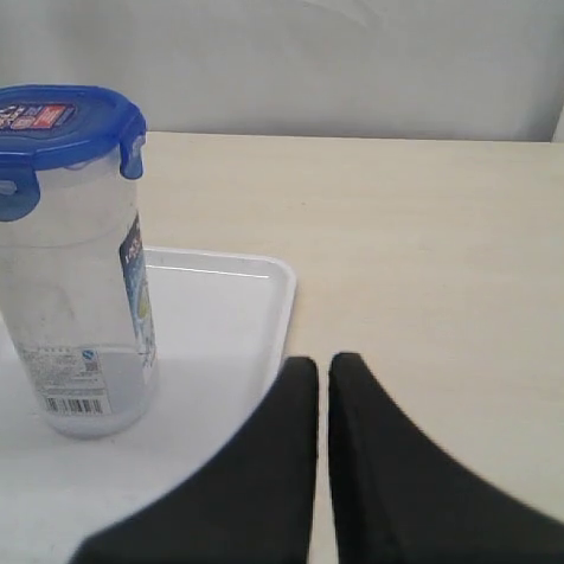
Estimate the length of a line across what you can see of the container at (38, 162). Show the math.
Real size ≈ 18.7 cm
Edges: (32, 85), (48, 422)
Size in pixels = sqrt((48 - 32)^2 + (422 - 85)^2) = 337 px
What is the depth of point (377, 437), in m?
0.08
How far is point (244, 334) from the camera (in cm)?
41.5
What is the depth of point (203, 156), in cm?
66.5
